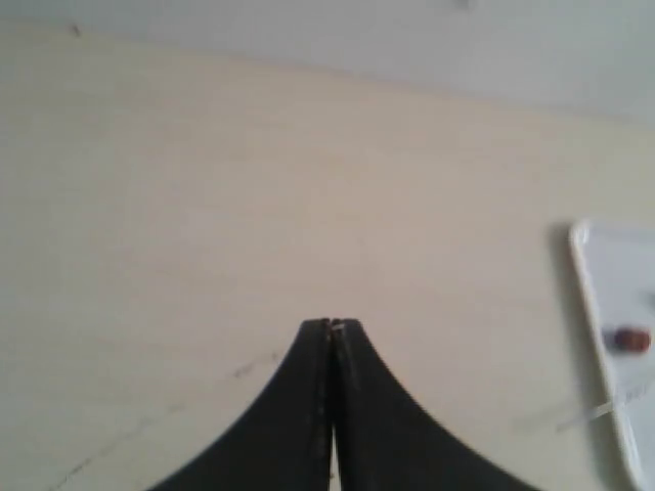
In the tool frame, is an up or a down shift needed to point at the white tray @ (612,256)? Go down.
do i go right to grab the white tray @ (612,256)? yes
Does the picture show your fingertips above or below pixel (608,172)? The fingertips appear below pixel (608,172) in the picture.
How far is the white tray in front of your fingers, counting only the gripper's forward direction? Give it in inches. 12.8 inches or so.
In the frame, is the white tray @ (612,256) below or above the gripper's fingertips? The white tray @ (612,256) appears above the gripper's fingertips in the frame.
